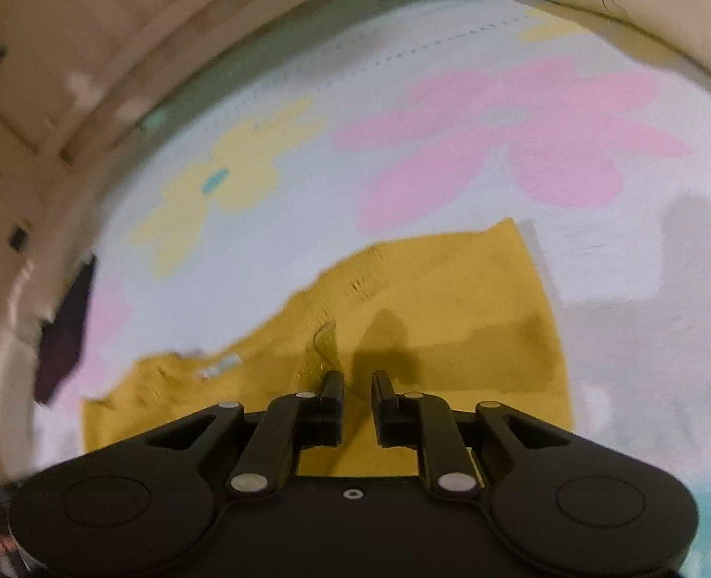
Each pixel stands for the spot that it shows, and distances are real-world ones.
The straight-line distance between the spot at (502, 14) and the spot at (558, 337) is 44.4 cm.
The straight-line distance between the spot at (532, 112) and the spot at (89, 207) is 96.6 cm.
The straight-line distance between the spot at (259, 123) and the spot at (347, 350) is 39.2 cm.
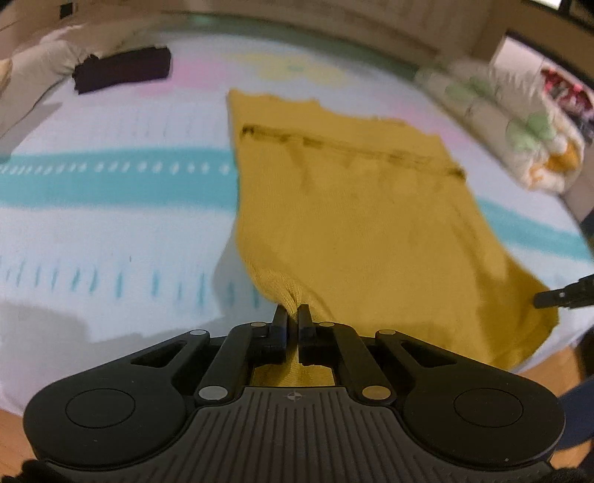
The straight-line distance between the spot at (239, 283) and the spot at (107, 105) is 36.8 cm.
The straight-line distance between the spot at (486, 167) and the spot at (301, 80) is 48.8 cm.
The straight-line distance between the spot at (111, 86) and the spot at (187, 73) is 15.3 cm.
